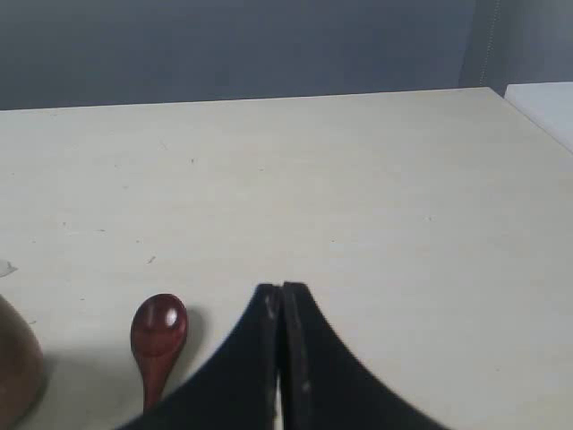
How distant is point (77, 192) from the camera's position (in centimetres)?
47.3

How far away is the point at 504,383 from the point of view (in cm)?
28.3

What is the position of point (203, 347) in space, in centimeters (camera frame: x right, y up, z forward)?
(-5.7, -10.5, 31.0)

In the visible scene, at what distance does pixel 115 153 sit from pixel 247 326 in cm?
49.7

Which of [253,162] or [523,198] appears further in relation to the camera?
[253,162]

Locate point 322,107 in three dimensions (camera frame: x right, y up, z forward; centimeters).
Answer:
(5.4, 12.9, 63.4)

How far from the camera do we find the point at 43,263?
38.4cm

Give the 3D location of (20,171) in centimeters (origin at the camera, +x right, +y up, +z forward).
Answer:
(-30.4, 2.9, 51.1)

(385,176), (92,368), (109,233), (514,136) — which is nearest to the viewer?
(92,368)

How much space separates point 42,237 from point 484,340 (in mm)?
383

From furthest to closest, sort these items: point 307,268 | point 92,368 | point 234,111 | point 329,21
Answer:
point 329,21, point 234,111, point 307,268, point 92,368

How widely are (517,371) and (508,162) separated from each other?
10.79 inches

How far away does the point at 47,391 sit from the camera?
28.6cm

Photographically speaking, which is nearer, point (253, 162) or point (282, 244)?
point (282, 244)

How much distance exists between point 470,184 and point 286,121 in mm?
253

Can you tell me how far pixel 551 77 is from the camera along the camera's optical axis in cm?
96.9

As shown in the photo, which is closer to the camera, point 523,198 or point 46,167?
point 523,198

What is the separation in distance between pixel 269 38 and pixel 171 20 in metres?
0.191

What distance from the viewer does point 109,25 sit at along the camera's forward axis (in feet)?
2.774

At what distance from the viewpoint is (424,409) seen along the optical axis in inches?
10.66

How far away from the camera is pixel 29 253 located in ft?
1.301

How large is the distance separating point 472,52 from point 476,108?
38.3 centimetres

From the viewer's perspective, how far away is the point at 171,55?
0.889 metres
